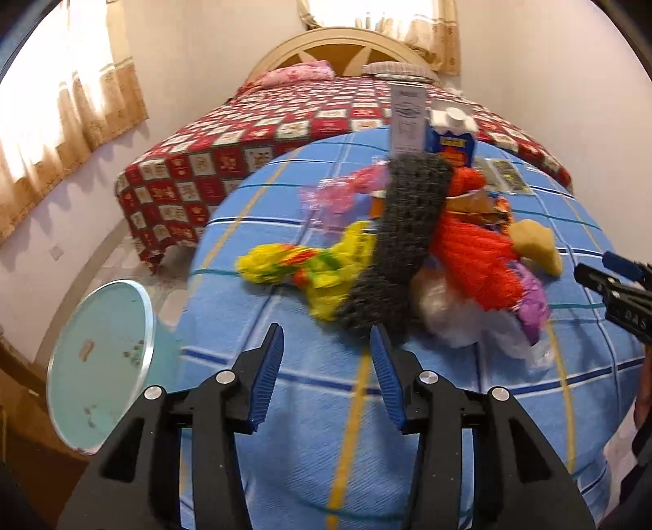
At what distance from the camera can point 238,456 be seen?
0.110m

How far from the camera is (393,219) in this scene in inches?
5.40

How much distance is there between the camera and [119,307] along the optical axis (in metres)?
0.256

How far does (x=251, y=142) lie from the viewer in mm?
588

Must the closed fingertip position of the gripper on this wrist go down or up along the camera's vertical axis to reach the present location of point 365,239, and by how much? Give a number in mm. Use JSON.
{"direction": "up", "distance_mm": 54}

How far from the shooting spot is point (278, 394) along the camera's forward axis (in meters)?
0.134

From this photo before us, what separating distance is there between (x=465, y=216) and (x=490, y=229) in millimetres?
23

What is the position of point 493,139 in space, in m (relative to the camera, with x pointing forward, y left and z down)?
(0.481, -0.435, -0.334)

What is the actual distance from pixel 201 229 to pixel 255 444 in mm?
889

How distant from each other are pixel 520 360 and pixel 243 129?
0.794 m

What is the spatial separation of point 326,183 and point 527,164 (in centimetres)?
40.2

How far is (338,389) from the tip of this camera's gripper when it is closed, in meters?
0.037

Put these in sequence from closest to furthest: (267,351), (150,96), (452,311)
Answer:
1. (267,351)
2. (452,311)
3. (150,96)

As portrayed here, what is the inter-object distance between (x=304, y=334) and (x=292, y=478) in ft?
0.311

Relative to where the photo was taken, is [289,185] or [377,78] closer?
[289,185]

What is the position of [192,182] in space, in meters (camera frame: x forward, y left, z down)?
(0.699, 0.435, -0.278)

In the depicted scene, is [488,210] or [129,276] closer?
[488,210]

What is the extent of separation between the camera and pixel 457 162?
1.036ft

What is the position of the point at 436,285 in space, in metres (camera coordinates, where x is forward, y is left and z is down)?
(0.135, -0.064, 0.010)

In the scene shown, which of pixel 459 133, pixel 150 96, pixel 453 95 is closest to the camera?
pixel 459 133

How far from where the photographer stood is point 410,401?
6.8 cm

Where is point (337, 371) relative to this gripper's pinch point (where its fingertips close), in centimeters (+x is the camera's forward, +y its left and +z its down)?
(1.4, -0.7, 2.8)

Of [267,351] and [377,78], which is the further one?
[377,78]

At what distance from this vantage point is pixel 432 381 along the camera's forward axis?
0.072 m

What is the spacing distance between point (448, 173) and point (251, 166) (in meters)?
0.631

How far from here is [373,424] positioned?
4.61 inches

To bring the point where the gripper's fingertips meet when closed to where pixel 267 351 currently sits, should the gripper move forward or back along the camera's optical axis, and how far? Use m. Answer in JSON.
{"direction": "back", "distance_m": 0.035}
